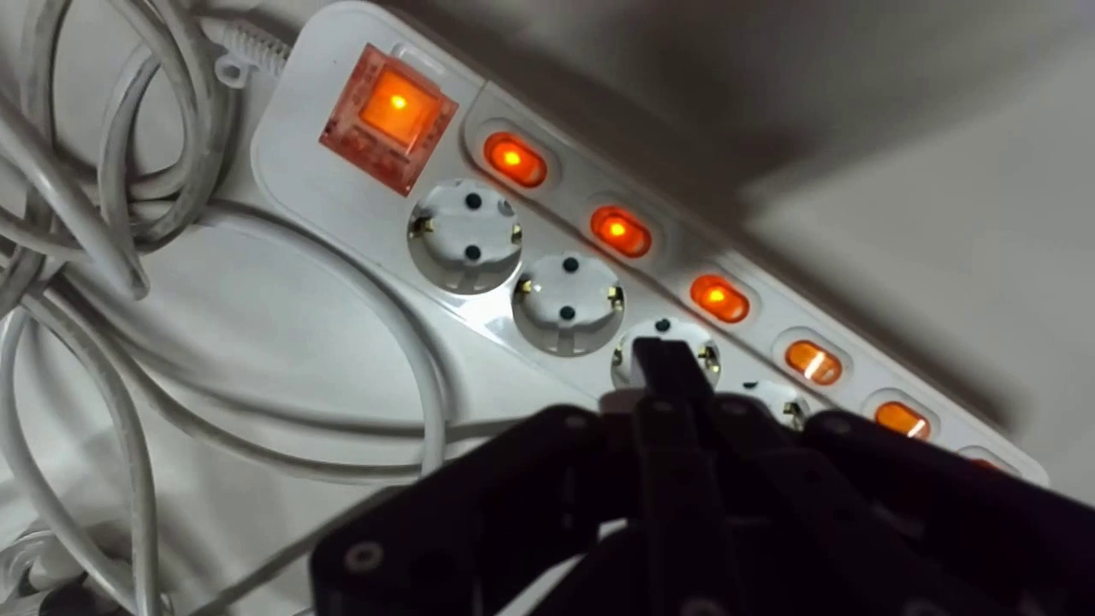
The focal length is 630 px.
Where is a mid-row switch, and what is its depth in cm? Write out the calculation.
Location: (720, 299)
Edge pixels: (694, 279), (745, 318)
Size in the image = √((745 − 694)² + (318 − 279)²) = 64 px
True size ≈ 2.3 cm
Distance = focal length × true size ÷ size in the image = 630 × 2.3 ÷ 64 = 22.6 cm
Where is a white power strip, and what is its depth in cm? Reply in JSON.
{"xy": [298, 127], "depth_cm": 19.9}
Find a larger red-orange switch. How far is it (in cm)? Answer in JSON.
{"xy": [397, 109], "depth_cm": 19.7}
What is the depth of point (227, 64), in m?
0.215
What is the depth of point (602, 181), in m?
0.206
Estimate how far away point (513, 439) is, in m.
0.114
